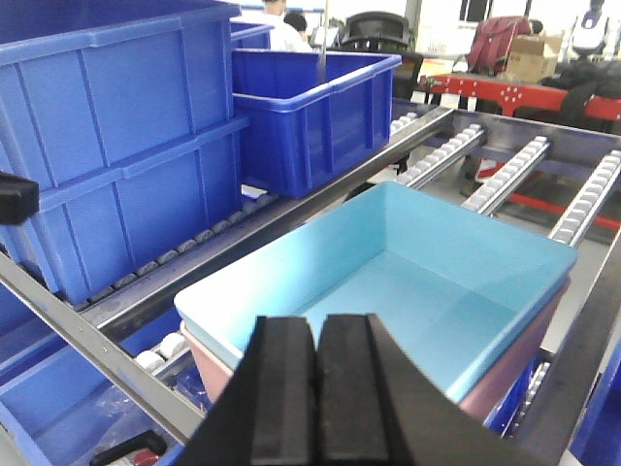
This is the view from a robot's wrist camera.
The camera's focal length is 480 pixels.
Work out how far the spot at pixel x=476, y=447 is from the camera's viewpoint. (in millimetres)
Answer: The depth is 68 millimetres.
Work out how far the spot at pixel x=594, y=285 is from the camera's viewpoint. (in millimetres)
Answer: The depth is 596 millimetres.
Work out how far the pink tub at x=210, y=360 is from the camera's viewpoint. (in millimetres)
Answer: The depth is 448 millimetres.
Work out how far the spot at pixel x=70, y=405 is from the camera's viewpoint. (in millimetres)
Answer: The depth is 1078 millimetres.
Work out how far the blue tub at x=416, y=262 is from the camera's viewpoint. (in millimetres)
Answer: The depth is 654 millimetres.
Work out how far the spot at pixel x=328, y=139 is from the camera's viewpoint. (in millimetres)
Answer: The depth is 840 millimetres.
